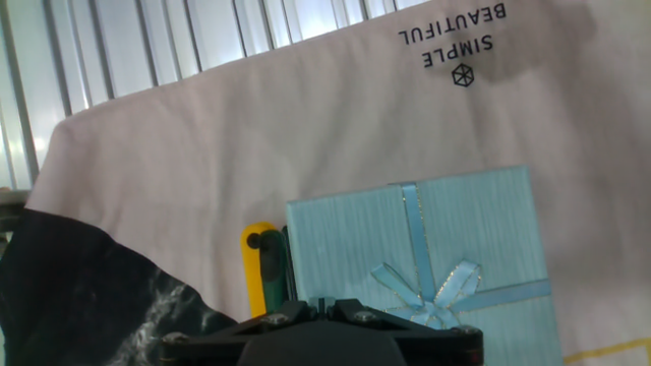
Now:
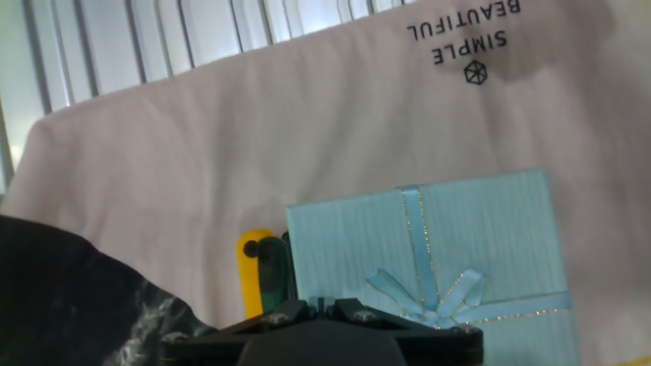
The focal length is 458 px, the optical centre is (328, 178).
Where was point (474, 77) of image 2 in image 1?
[461, 80]
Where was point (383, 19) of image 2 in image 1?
[377, 25]
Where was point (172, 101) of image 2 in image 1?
[181, 103]
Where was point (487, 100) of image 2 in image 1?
[474, 101]
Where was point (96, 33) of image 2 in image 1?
[110, 39]
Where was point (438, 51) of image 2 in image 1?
[428, 55]
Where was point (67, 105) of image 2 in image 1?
[85, 105]
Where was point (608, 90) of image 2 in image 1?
[589, 91]
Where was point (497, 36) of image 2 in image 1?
[484, 40]
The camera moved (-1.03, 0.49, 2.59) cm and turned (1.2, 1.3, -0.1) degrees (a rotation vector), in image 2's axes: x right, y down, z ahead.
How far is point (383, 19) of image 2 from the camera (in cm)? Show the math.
In image 1: (377, 25)
Lens distortion: small
With the camera's turn undone = (377, 25) rotated by (-1.2, -1.3, 0.1) degrees = (366, 36)
Parallax in x = 366 − 383 = -17 px
Pixels from centre = 366 − 328 = 38 px
Depth = (focal length × move right − pixels from centre × move ahead) ÷ parallax = (458 × (-1.03) − 38 × 2.59) ÷ (-17) = (-471.74 − 98.42) ÷ (-17) = -570.16 ÷ (-17) = 33.5 cm
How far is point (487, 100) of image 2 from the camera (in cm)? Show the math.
In image 1: (474, 101)
Lens distortion: small
With the camera's turn undone = (474, 101) rotated by (-1.2, -1.3, 0.1) degrees = (462, 112)
Parallax in x = 462 − 487 = -25 px
Pixels from centre = 462 − 328 = 134 px
Depth = (focal length × move right − pixels from centre × move ahead) ÷ parallax = (458 × (-1.03) − 134 × 2.59) ÷ (-25) = (-471.74 − 347.06) ÷ (-25) = -818.8 ÷ (-25) = 32.8 cm
